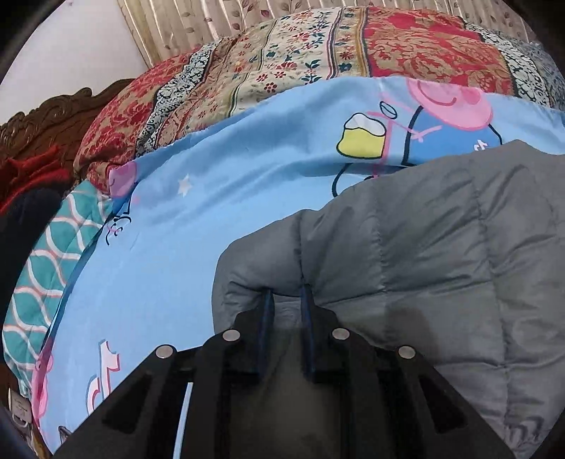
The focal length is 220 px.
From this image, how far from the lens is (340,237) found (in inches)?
4.19

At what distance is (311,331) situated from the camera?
0.079 metres

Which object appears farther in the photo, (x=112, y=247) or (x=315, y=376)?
(x=112, y=247)

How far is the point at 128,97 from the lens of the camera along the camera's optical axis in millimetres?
362

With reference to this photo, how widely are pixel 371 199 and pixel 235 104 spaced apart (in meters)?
0.256

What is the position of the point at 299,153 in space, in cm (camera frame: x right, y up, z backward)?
(1.7, 9.2, -21.7)

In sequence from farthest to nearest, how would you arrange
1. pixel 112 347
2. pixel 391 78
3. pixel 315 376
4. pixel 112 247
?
pixel 112 247 → pixel 391 78 → pixel 112 347 → pixel 315 376

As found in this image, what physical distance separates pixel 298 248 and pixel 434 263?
0.228ft

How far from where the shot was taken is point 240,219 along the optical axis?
0.208 m

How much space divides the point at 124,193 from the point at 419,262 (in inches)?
19.16

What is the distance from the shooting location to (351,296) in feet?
0.344

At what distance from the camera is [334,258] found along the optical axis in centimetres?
10.7

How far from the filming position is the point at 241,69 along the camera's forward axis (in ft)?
0.954

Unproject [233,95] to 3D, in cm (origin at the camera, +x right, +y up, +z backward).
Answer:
(-7.3, 21.1, -26.3)

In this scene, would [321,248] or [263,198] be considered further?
[263,198]

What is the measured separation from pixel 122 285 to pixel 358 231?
0.275 metres

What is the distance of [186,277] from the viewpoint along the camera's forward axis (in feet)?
0.598

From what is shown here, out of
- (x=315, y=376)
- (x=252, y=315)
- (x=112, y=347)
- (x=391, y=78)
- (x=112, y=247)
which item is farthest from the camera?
(x=112, y=247)

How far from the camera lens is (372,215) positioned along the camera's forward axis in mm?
102

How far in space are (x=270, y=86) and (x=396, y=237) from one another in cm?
25.8

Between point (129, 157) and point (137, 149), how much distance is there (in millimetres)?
26

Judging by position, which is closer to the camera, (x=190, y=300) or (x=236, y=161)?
(x=190, y=300)

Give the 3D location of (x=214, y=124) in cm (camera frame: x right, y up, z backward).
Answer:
(-10.0, 16.7, -27.3)
